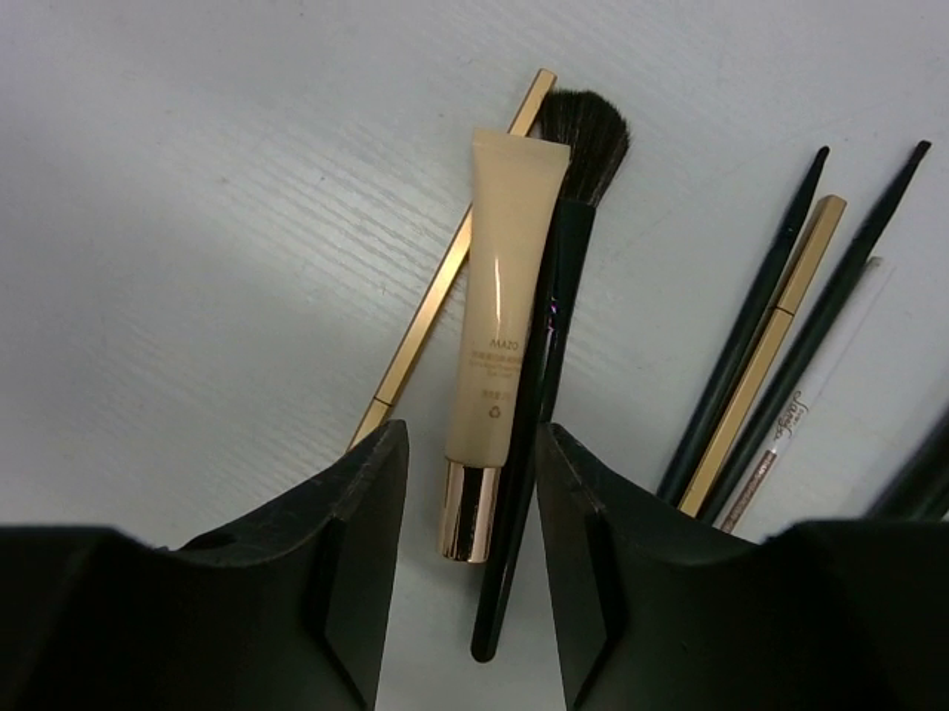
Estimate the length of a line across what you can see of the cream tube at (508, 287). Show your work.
Actual size ≈ 12.5 cm
Edge pixels: (485, 558), (522, 138)
Apparent size = sqrt((522 - 485)^2 + (558 - 138)^2) = 422 px
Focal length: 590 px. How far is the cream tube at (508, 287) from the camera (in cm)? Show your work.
Depth = focal length * actual size / apparent size = 590 * 12.5 / 422 = 17.5 cm
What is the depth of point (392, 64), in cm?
18.2
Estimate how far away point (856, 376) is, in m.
0.185
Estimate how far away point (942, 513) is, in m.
0.178
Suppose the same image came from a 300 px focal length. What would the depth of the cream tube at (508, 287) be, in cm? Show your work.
Depth = focal length * actual size / apparent size = 300 * 12.5 / 422 = 8.9 cm
